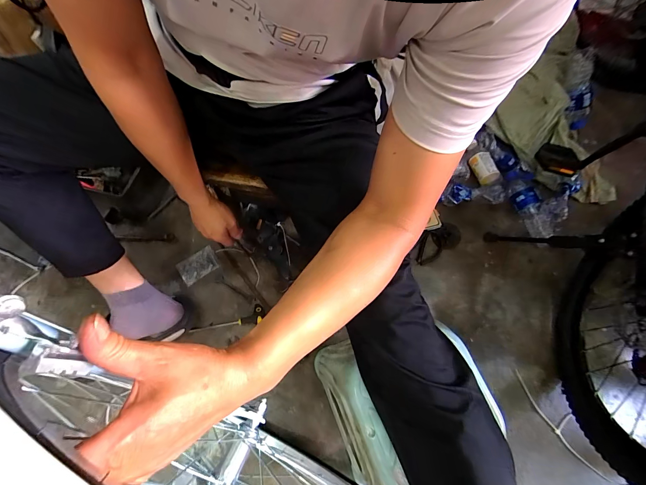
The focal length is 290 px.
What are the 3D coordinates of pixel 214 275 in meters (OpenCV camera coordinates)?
(-0.276, 0.083, 0.743)

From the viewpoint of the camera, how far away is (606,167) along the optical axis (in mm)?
806

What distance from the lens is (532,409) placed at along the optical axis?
2.169 feet

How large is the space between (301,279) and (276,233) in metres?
0.455

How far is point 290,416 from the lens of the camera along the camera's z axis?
64.0cm

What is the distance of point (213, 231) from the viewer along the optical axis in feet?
1.831

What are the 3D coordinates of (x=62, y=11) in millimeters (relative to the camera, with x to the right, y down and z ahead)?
(-232, -205, 258)

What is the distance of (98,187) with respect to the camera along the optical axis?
736 mm

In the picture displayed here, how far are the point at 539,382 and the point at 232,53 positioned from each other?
0.879m

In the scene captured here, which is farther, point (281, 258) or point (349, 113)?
point (281, 258)

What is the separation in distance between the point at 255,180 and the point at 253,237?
0.248 meters

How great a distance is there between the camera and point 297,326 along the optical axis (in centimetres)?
26.8

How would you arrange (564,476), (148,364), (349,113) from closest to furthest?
(148,364)
(349,113)
(564,476)

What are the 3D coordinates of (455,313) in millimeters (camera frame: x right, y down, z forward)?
(328, 175, 720)

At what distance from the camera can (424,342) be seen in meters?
0.400

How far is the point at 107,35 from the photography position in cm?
28.0

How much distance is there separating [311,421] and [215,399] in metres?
0.492

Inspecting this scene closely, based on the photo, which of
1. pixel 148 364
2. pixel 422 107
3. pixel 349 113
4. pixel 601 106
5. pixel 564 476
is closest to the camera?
pixel 148 364

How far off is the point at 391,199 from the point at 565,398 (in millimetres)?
684

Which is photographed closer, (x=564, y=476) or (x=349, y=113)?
(x=349, y=113)

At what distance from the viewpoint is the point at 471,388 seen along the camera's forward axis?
396 mm

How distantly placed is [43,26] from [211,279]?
3.171 ft
